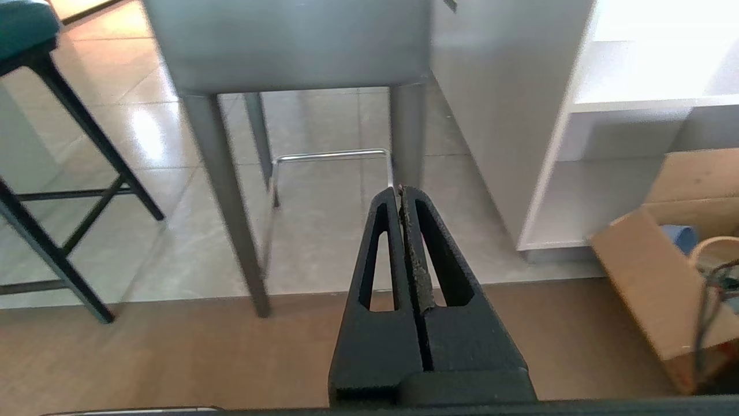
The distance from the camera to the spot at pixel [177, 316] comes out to eighty-eight centimetres.
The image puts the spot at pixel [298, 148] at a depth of one hundred forty-four centimetres.
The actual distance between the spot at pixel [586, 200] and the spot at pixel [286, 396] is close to eighty-six centimetres.
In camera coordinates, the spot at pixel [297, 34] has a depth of fifty centimetres.
